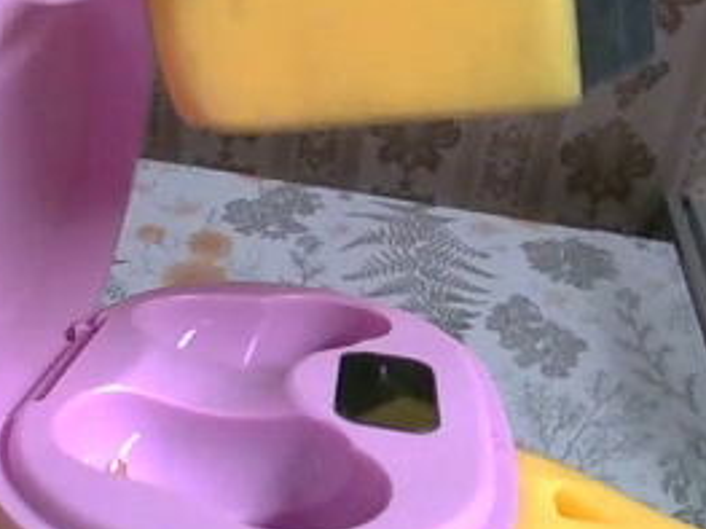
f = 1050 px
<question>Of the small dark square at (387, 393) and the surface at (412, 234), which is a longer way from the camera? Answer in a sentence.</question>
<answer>In terms of distance to the camera, between the small dark square at (387, 393) and the surface at (412, 234) the larger belongs to the surface at (412, 234).</answer>
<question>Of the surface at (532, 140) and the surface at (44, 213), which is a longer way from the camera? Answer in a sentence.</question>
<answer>In terms of distance to the camera, between the surface at (532, 140) and the surface at (44, 213) the larger belongs to the surface at (532, 140).</answer>
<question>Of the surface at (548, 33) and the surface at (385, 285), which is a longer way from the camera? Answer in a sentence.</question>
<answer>In terms of distance to the camera, between the surface at (548, 33) and the surface at (385, 285) the larger belongs to the surface at (385, 285).</answer>
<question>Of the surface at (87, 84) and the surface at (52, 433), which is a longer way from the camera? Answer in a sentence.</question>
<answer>In terms of distance to the camera, between the surface at (87, 84) and the surface at (52, 433) the larger belongs to the surface at (87, 84).</answer>
